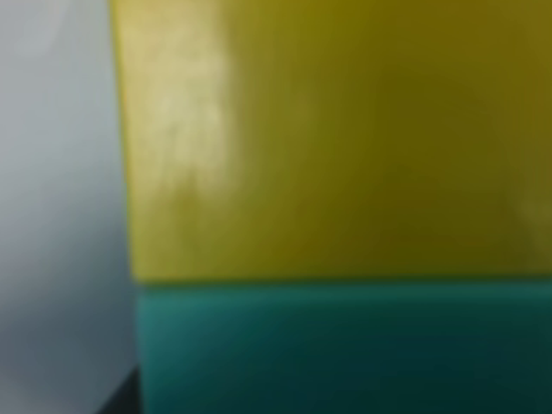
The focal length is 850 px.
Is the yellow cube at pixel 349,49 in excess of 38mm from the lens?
Yes.

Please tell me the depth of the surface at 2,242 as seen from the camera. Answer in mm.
109mm.

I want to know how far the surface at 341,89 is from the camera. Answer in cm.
7.8cm.

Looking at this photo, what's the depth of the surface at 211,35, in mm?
78mm.

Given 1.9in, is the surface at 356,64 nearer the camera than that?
No.

